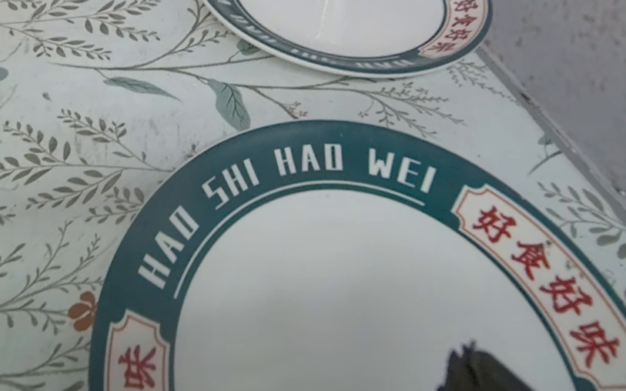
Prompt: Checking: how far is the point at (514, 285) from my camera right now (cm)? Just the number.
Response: 22.4

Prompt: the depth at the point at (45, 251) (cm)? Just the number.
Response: 19.2

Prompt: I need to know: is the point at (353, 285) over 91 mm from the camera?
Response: yes

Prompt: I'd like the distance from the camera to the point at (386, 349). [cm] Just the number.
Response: 20.5

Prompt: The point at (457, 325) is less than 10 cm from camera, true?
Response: no

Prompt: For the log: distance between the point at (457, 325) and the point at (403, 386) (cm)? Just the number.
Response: 3.0

